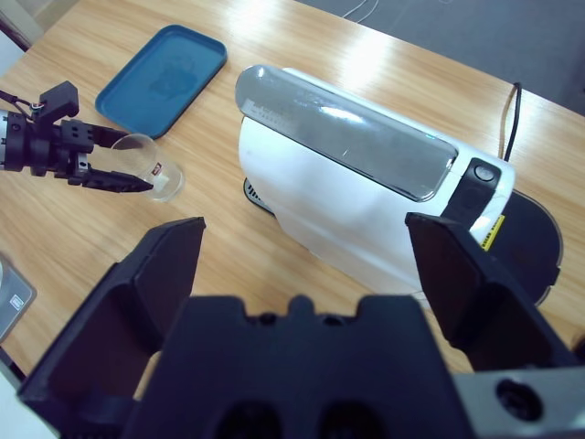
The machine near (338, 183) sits 19.7 cm from the camera.
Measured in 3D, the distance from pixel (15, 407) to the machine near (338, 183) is 55.6 cm.
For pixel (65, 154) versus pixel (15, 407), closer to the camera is pixel (65, 154).
